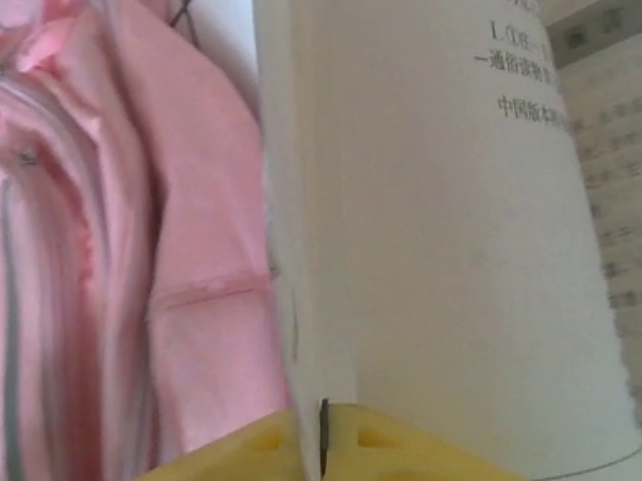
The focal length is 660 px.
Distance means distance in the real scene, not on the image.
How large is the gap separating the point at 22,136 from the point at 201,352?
6.20 inches

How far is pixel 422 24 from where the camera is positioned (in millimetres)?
120

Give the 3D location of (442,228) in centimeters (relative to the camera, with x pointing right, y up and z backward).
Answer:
(2.1, 0.2, -11.5)

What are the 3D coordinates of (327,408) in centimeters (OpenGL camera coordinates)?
(0.1, -2.3, -9.0)

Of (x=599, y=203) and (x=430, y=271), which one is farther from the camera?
(x=599, y=203)

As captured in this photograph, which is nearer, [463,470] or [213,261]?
[463,470]

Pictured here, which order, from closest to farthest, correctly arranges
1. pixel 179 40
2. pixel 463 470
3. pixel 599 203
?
pixel 463 470, pixel 599 203, pixel 179 40

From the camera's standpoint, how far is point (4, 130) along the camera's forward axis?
35.3 centimetres

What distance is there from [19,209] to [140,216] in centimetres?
6.8

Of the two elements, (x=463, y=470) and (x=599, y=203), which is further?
(x=599, y=203)

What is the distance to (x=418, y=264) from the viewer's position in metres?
0.11

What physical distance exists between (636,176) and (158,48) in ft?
0.69

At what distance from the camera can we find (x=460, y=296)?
11.5 cm

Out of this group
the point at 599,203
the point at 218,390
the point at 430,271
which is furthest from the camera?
the point at 218,390

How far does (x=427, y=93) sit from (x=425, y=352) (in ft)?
0.15

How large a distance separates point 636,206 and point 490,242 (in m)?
0.07

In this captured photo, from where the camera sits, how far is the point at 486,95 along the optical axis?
12.2 cm

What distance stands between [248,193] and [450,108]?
0.480 feet

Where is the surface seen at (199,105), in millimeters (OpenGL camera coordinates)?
(-51, 57, -274)

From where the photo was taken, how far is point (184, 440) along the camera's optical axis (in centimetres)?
24.1

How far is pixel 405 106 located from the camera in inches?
4.57

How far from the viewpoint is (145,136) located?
275 millimetres

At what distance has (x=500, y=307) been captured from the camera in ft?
0.38
